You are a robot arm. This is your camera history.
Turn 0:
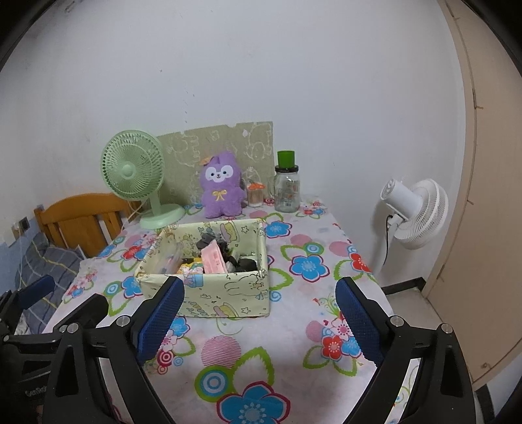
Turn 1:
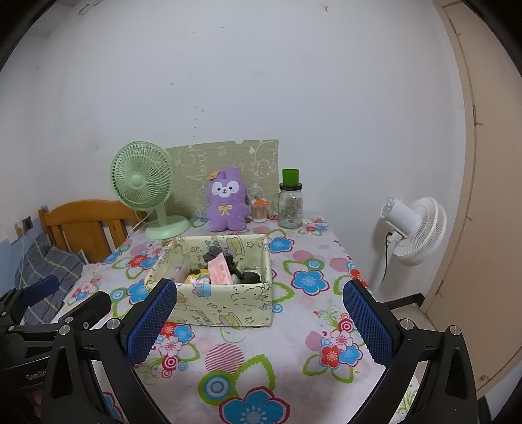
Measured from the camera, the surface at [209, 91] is 59.2 cm away.
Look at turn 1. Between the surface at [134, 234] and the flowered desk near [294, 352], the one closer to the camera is the flowered desk near [294, 352].
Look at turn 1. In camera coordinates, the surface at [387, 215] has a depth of 62.3 cm.
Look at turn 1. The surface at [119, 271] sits 43.8 cm from the camera.
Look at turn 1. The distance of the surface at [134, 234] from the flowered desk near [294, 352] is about 67.0 cm.
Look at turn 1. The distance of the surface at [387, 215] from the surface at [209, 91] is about 78.4 cm.
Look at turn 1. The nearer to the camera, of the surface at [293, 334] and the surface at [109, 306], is the surface at [109, 306].
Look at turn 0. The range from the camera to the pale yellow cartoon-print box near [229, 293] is 25.9 cm.
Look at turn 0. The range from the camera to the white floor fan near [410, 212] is 57.8 cm.
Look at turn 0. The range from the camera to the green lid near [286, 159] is 55.8 cm.
